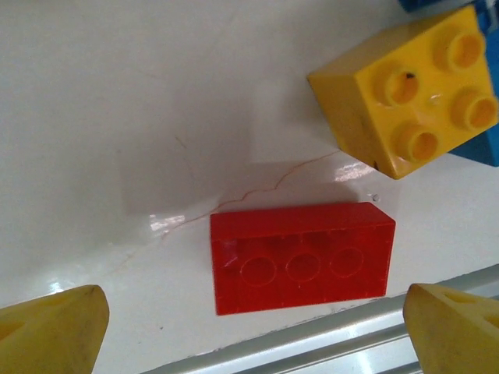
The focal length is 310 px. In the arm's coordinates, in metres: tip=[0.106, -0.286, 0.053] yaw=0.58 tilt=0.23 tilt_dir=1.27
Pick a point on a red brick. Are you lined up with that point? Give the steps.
Red brick: at (300, 257)
Going straight down, the gripper lands at: (248, 276)
Gap right in the picture ≈ 0.019 m
Gap up in the picture ≈ 0.005 m
Picture right, in the arm's axes = (cos(yaw), sin(yaw)) = (cos(0.58), sin(0.58)) = (0.836, 0.548)
Picture up, in the arm's axes = (-sin(yaw), cos(yaw)) = (-0.548, 0.836)
Move = gap right * picture right + gap up * picture up = 0.019 * (0.836, 0.548) + 0.005 * (-0.548, 0.836) = (0.013, 0.015) m
Target = tip + move = (0.106, -0.286) + (0.013, 0.015) = (0.119, -0.271) m
Distance to move = sqrt(0.013^2 + 0.015^2) = 0.01985 m
Lined up (within 0.02 m)? 0.01985 < 0.02, so yes
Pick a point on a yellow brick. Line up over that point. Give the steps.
Yellow brick: at (405, 89)
Going straight down, the gripper lands at: (248, 276)
Gap right in the picture ≈ 0.036 m
Gap up in the picture ≈ 0.061 m
Picture right, in the arm's axes = (cos(yaw), sin(yaw)) = (cos(0.58), sin(0.58)) = (0.836, 0.548)
Picture up, in the arm's axes = (-sin(yaw), cos(yaw)) = (-0.548, 0.836)
Move = gap right * picture right + gap up * picture up = 0.036 * (0.836, 0.548) + 0.061 * (-0.548, 0.836) = (-0.003, 0.071) m
Target = tip + move = (0.106, -0.286) + (-0.003, 0.071) = (0.103, -0.215) m
Distance to move = sqrt((-0.003)^2 + 0.071^2) = 0.071 m
Lined up before moving (within 0.02 m)? 0.071 >= 0.02, so no
